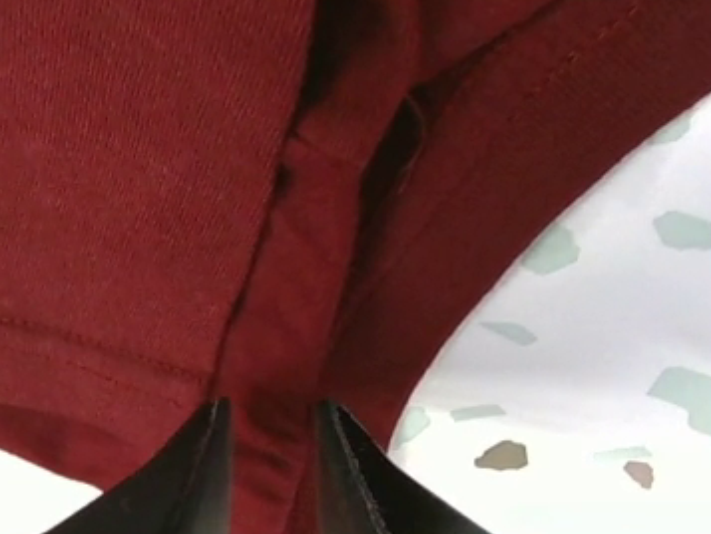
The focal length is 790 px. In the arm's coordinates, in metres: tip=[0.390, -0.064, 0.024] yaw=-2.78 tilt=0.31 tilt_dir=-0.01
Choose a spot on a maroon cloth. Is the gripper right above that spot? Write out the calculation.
Maroon cloth: pixel (66, 138)
Spot straight below the gripper: (276, 401)
Offset right in the picture ≈ -0.035 m
Offset up in the picture ≈ 0.053 m
Picture right, in the arm's axes = (cos(yaw), sin(yaw)) = (cos(-2.78), sin(-2.78)) = (-0.935, -0.354)
Picture up, in the arm's axes = (-sin(yaw), cos(yaw)) = (0.354, -0.935)
Move = offset right × picture right + offset up × picture up = -0.035 × (-0.935, -0.354) + 0.053 × (0.354, -0.935) = (0.051, -0.037) m
Target = tip + move = (0.390, -0.064) + (0.051, -0.037) = (0.441, -0.101) m
Length of the move = √(0.051² + (-0.037)²) = 0.063 m
Lined up (within 0.02 m)? 0.063 ≥ 0.02, so no
